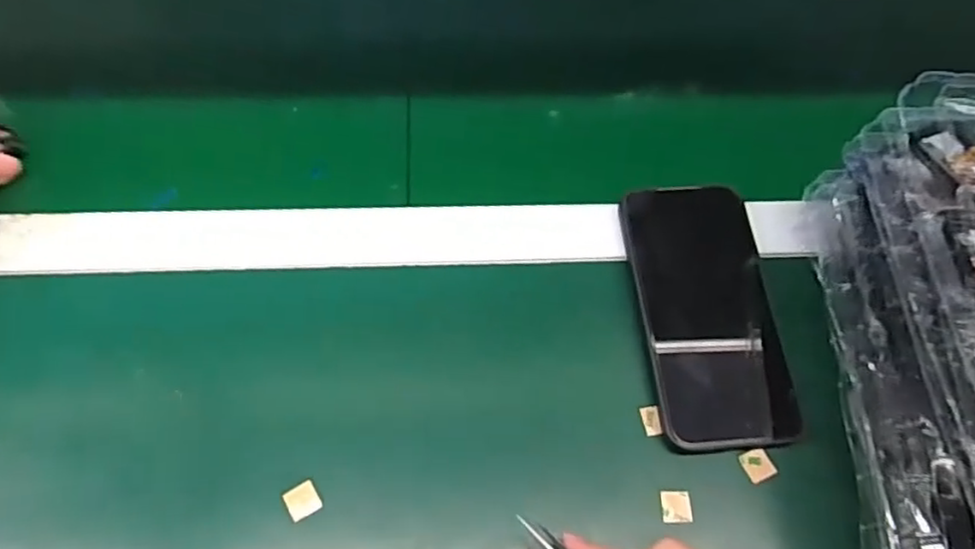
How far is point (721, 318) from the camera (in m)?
0.392
